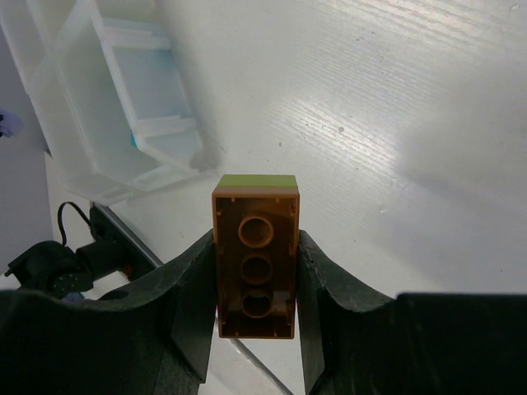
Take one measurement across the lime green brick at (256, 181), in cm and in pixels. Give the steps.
Actual span ≈ 3.2 cm
Endpoints: (220, 181), (296, 181)
Apparent span = 296 - 220 = 76 px
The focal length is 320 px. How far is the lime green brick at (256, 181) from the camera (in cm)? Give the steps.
Distance from the camera = focal length * actual span / apparent span = 320 * 3.2 / 76 = 13.5 cm
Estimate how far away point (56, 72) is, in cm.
37.4
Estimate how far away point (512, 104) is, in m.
0.184
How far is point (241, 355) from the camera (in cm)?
43.0
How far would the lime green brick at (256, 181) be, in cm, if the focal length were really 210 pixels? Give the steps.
Distance from the camera = focal length * actual span / apparent span = 210 * 3.2 / 76 = 8.8 cm
